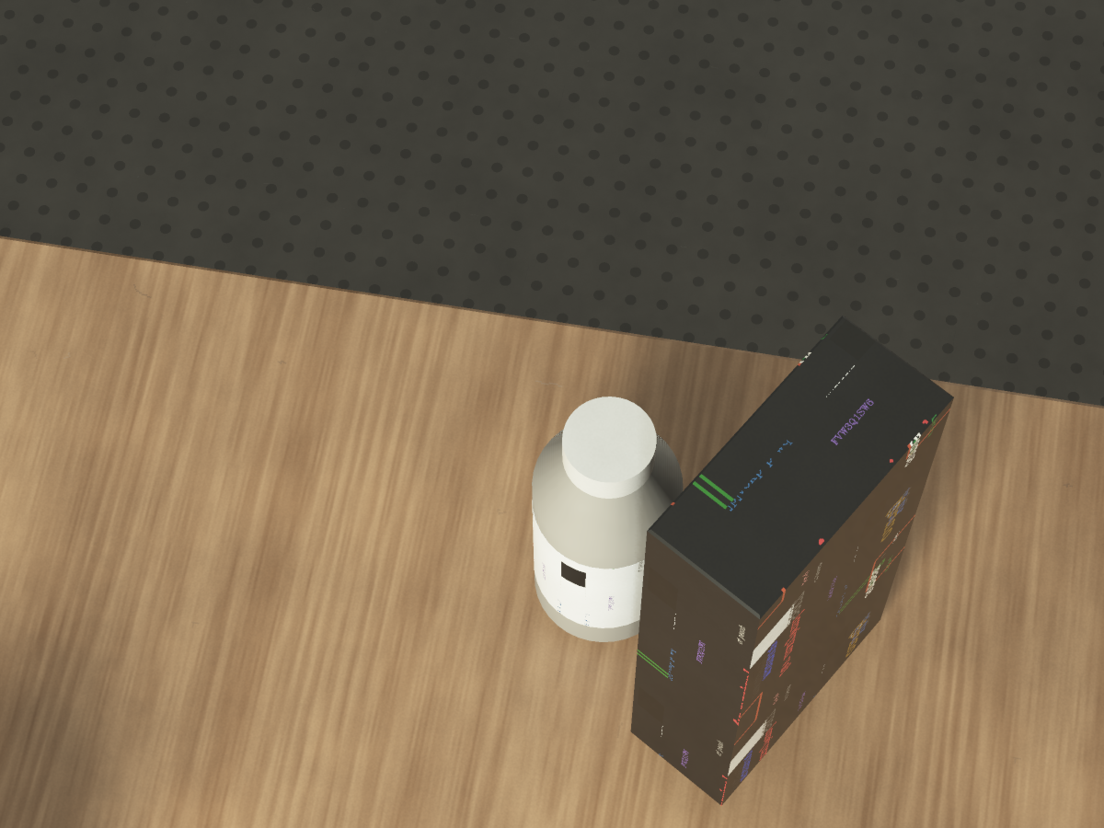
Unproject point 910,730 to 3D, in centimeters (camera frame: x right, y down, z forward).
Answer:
(12.6, 11.2, 89.8)

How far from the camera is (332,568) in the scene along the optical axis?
0.924 meters

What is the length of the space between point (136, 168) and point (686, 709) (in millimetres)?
1241

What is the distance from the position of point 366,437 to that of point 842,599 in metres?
0.215

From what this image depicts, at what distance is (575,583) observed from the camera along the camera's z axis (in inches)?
34.04

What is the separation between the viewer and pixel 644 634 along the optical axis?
80.0cm

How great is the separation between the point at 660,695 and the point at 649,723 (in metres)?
0.037

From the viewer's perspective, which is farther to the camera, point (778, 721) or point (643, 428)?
point (778, 721)

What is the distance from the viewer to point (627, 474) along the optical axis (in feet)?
2.645

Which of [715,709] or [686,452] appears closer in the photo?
[715,709]

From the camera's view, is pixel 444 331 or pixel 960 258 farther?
pixel 960 258

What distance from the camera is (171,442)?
94.5cm

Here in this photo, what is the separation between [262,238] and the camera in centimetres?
195.4

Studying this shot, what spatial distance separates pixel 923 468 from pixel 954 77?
4.202ft

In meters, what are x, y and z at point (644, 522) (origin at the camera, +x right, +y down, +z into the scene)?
(0.030, 0.035, 0.830)

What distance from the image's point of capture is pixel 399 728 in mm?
899

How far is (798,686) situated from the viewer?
854 mm
